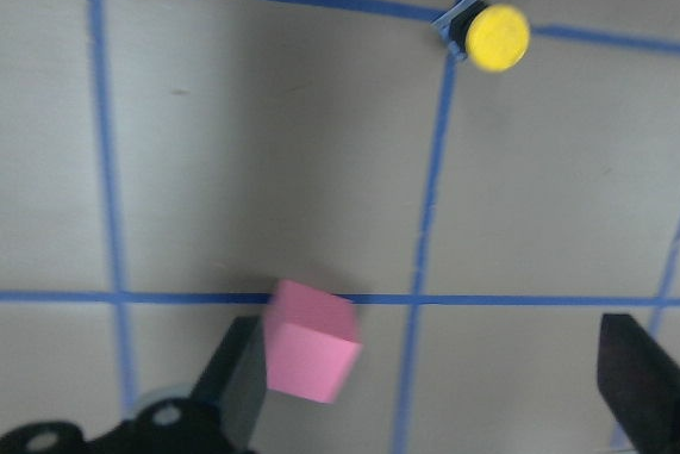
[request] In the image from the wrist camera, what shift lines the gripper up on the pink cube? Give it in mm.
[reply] Left: 74 mm; down: 127 mm.
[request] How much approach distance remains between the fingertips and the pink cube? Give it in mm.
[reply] Approximately 230 mm.
